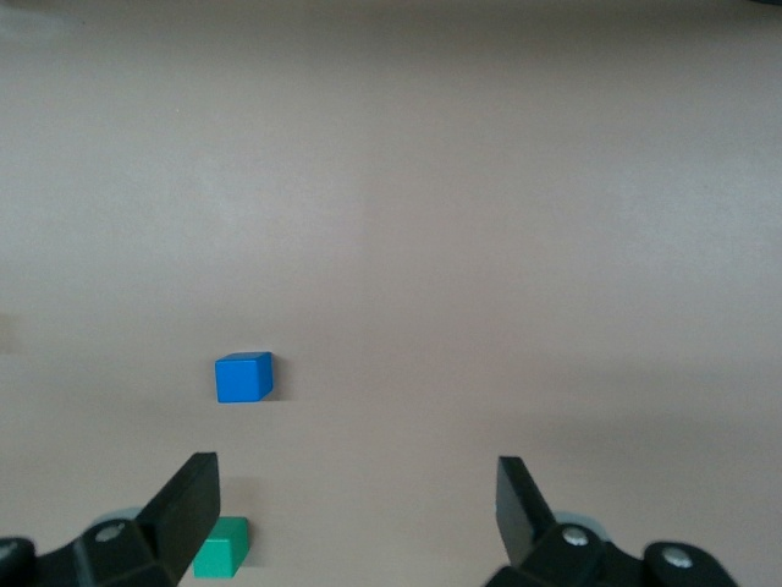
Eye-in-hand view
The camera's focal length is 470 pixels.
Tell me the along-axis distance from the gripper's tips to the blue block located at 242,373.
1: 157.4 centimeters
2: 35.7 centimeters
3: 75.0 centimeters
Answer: 2: 35.7 centimeters
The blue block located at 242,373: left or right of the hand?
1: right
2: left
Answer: 2: left
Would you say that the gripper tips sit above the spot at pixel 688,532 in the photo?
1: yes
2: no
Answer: 1: yes
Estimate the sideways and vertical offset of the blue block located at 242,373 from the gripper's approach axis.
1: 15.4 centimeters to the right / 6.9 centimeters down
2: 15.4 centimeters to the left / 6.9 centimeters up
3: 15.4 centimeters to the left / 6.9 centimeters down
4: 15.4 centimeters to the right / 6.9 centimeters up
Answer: 3: 15.4 centimeters to the left / 6.9 centimeters down
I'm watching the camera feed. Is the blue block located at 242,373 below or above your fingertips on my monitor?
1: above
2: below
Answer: 1: above
